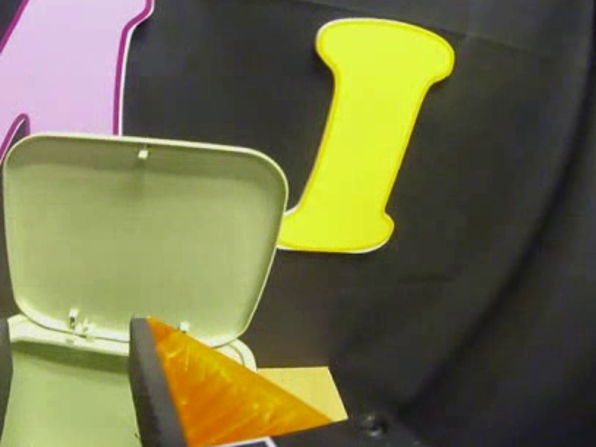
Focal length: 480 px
From the viewpoint, the surface at (290, 280) is farther than the surface at (267, 254) by approximately 26.8 centimetres.
